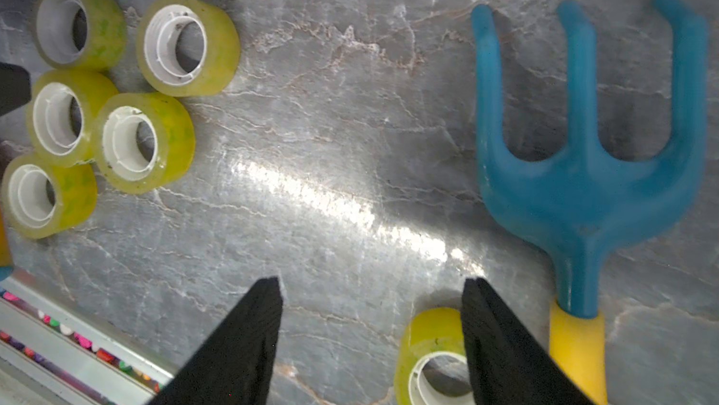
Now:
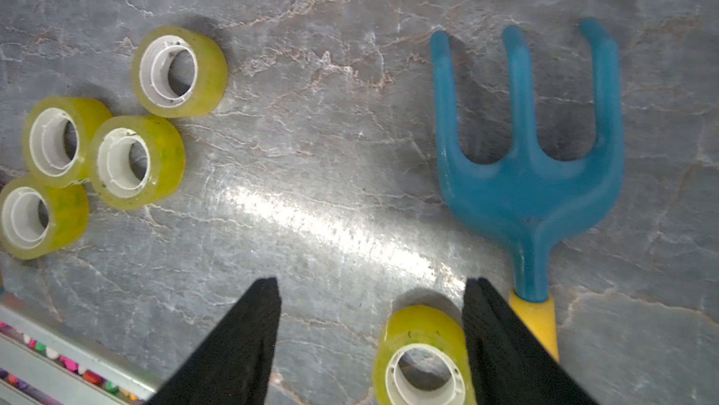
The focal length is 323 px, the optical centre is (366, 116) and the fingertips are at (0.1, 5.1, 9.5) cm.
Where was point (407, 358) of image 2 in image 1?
[432, 362]
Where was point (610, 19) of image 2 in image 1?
out of view
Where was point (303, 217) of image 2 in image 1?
[320, 208]
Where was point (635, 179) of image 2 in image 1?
[706, 183]
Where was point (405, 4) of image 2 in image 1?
out of view
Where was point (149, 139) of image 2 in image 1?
[156, 119]
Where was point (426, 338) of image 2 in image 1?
[454, 346]
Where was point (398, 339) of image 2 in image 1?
[424, 345]
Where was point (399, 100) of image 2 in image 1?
[431, 84]
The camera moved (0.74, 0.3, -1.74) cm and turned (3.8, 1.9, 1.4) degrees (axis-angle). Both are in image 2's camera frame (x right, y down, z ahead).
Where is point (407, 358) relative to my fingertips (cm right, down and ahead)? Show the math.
Same point in image 1: (432, 362)
Lens distortion: small
With the camera's turn undone = (432, 362) rotated by (-3.8, -1.9, -1.4) degrees = (431, 394)
Disparity in y = 394 - 358 = 36 px
Pixels from centre = 394 - 116 = 278 px
Depth = (focal length · move down - pixels from centre · move ahead) / disparity = (323 · 0.3 - 278 · (-1.74)) / 36 = (96.9 - (-483.72)) / 36 = 580.62 / 36 = 16.1 cm
Right of the camera ≈ 2.0 cm
Down from the camera ≈ 11.2 cm
Offset = (right, down, depth) - fingertips = (2.0, 11.2, 16.1) - (0.1, 5.1, 9.5) = (1.9, 6.1, 6.6) cm
Would closing now pinch that exact spot? no
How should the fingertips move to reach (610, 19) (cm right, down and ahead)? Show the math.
Same point in image 1: out of view, so can't triangulate
Estimated depth ≈ 14.6 cm
Right of the camera ≈ 11.0 cm
Down from the camera ≈ -4.1 cm
Offset = (right, down, depth) - fingertips = (11.0, -4.1, 14.6) - (0.1, 5.1, 9.5) = (10.9, -9.2, 5.1) cm
Would closing now pinch that exact spot? no
